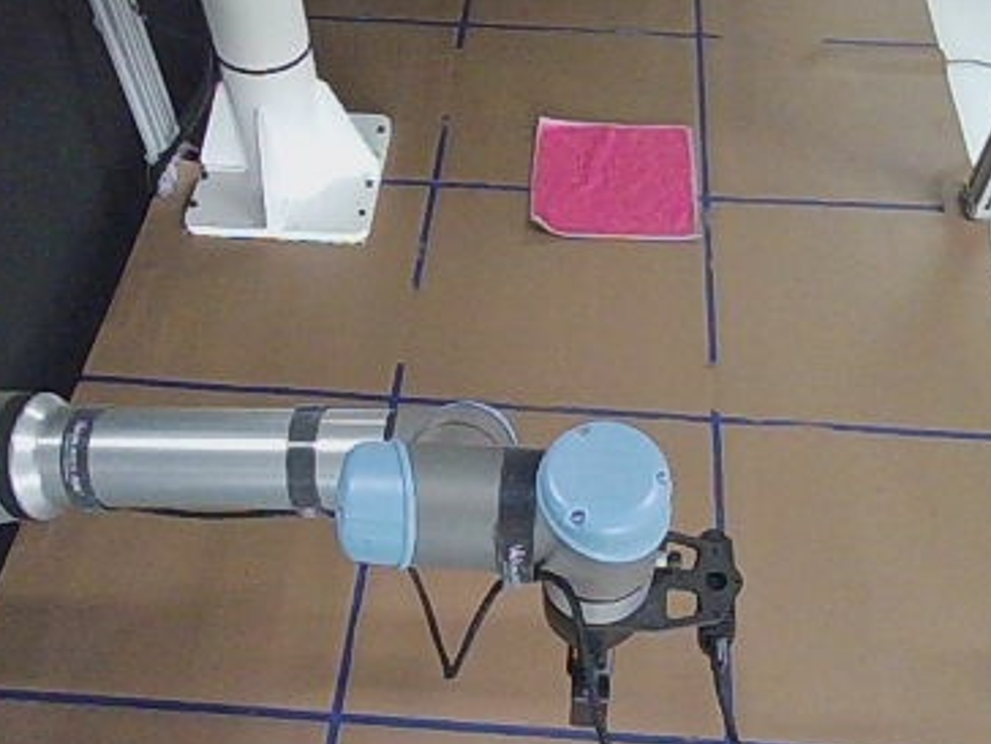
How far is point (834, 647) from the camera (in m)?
1.06
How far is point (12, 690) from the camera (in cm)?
103.4
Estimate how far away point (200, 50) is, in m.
1.29
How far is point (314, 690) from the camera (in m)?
1.04
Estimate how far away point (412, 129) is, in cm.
155.3
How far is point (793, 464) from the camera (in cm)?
119.9
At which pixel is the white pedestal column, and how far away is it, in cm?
(279, 156), 136.2 cm
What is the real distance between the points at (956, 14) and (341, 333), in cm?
138.5
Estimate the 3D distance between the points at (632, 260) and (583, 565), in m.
0.88
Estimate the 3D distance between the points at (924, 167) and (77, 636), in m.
1.31
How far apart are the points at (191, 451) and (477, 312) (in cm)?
67.4
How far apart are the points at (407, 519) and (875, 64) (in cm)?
140.3
